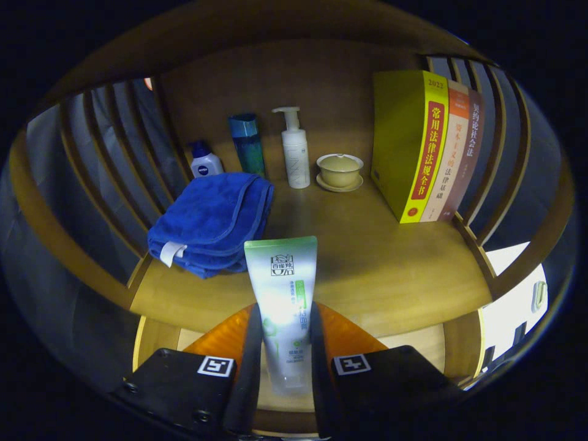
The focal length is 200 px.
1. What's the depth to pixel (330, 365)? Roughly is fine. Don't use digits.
Six centimetres
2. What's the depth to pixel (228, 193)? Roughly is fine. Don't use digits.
Twenty-five centimetres
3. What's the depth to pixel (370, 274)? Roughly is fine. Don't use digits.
Twenty-two centimetres
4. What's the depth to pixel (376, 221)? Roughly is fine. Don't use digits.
Twenty-nine centimetres
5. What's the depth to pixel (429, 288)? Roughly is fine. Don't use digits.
Nineteen centimetres
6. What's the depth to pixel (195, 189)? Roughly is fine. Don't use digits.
Twenty-nine centimetres
